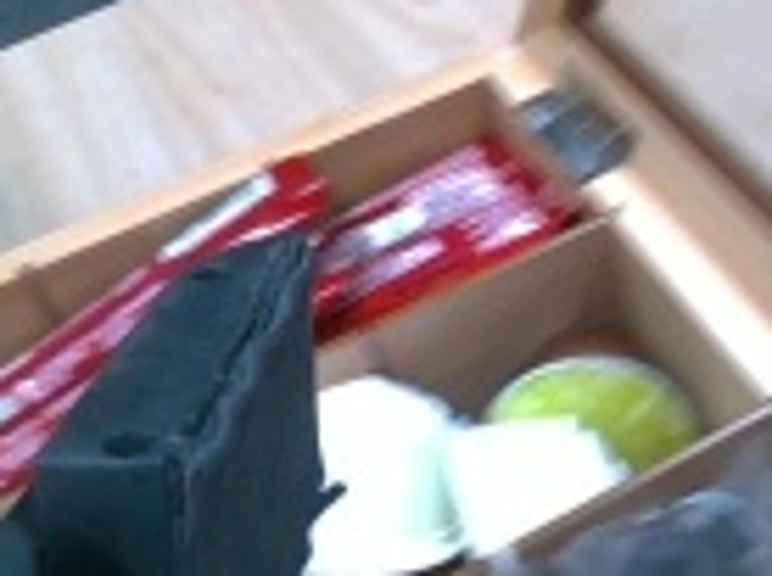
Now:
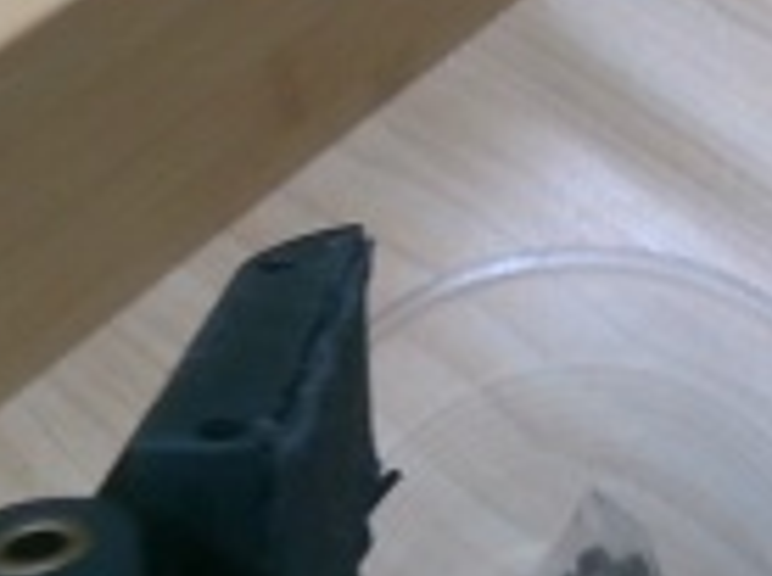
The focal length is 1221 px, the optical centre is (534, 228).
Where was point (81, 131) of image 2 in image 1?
out of view
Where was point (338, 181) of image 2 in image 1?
out of view
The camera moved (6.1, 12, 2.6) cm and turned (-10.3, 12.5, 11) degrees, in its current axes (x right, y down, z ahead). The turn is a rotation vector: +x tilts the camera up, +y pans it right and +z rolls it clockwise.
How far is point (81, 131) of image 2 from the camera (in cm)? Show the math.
In image 1: out of view, so can't triangulate
Depth: about 20.6 cm
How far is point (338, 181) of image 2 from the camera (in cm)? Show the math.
In image 1: out of view, so can't triangulate
Depth: about 25.6 cm
